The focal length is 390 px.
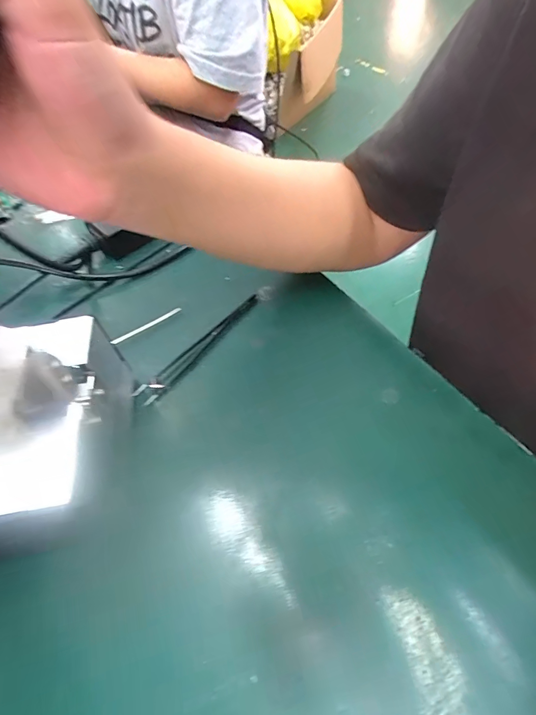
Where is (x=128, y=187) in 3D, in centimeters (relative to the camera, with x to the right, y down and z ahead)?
(-6.6, -8.1, 18.5)

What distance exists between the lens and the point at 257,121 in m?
0.777

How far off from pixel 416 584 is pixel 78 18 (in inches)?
12.56

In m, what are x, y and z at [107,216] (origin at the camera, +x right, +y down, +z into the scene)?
(-0.080, -0.070, 0.195)

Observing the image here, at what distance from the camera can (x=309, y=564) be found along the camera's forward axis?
256 mm

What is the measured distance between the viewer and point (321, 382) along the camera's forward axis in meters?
0.308

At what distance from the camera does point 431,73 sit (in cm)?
26.1

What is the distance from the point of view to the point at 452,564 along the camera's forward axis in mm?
240

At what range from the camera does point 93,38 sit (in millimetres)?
141

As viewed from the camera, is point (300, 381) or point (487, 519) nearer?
point (487, 519)

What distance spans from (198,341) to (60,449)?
0.144 meters

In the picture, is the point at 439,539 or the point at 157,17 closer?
the point at 439,539

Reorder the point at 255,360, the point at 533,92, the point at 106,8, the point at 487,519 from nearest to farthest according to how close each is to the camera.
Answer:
the point at 533,92
the point at 487,519
the point at 255,360
the point at 106,8

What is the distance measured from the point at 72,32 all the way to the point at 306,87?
190.7cm

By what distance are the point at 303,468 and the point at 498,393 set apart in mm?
173

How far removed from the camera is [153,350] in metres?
0.334

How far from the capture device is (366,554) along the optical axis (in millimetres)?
255

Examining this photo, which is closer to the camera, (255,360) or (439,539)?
(439,539)

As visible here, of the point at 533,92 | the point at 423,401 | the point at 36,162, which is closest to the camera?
the point at 36,162

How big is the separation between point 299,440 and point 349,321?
0.112m

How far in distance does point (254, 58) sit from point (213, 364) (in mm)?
527

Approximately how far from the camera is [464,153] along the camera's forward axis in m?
0.251

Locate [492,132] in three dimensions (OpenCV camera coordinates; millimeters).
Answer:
(135, -135, 233)
